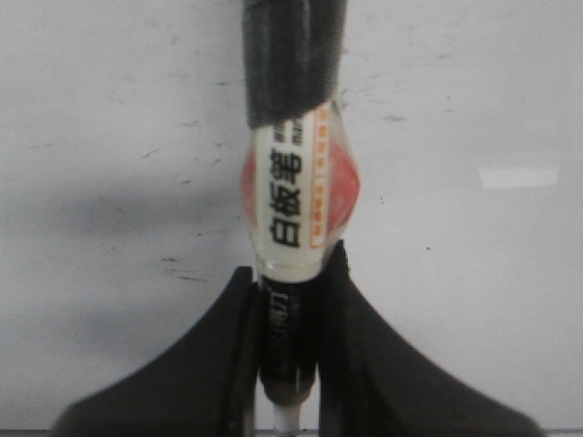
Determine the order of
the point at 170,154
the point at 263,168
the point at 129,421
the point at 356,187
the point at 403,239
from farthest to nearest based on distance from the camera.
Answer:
1. the point at 403,239
2. the point at 170,154
3. the point at 356,187
4. the point at 263,168
5. the point at 129,421

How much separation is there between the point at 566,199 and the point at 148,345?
201 millimetres

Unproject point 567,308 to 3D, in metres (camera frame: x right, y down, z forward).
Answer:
(0.124, 0.049, 0.203)

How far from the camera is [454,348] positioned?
0.738ft

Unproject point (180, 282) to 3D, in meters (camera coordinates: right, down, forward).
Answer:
(-0.050, 0.038, 0.202)

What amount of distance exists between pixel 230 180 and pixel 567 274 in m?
0.146

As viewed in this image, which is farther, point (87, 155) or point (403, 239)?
point (403, 239)

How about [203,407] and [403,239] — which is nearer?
[203,407]

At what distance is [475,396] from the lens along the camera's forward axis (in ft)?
0.217

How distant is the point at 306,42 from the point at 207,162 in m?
0.091

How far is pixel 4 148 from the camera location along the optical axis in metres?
0.160

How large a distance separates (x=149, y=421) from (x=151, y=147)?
11.6 centimetres

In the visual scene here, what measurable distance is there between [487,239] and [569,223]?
0.098 ft

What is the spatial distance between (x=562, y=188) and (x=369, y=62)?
8.7cm

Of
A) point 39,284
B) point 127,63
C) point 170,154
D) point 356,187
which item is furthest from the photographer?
point 39,284

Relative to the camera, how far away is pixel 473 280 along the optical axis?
194mm

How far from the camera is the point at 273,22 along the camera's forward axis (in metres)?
0.074

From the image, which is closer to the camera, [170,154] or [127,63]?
[127,63]

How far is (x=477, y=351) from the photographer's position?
225 millimetres

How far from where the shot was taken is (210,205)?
17.3 centimetres

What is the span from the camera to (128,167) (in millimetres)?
163

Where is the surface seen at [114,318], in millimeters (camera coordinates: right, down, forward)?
(-87, 59, 220)

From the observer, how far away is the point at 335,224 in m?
0.107
